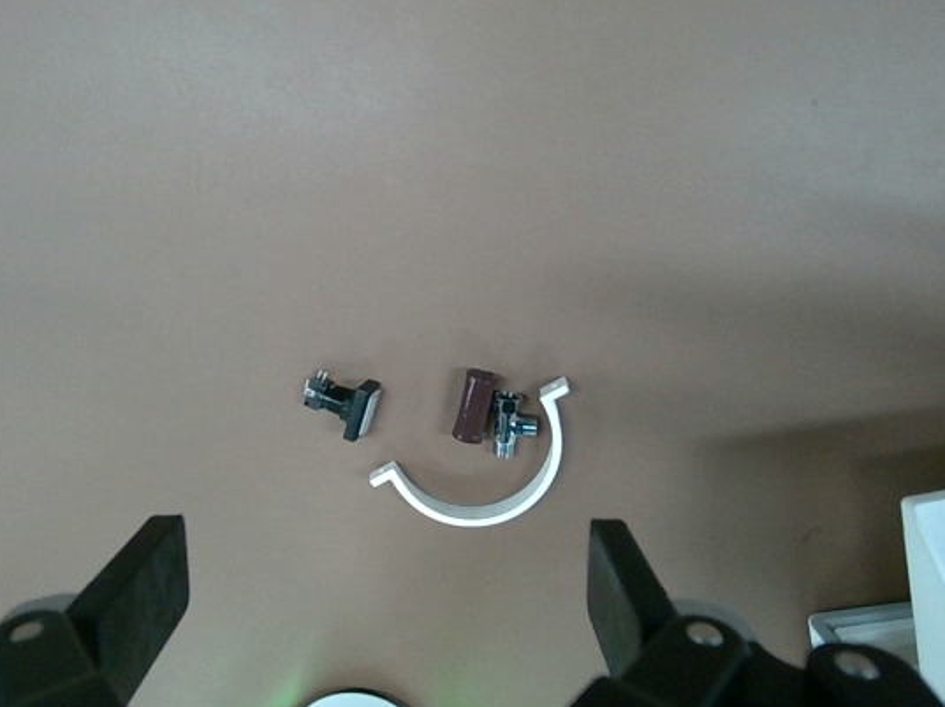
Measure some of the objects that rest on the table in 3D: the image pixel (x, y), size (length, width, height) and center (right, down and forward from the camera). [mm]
black metal connector: [356, 408]; [65, 50, 29]; [-118, 47, 613] mm
white curved handle: [504, 510]; [195, 95, 20]; [15, 105, 632] mm

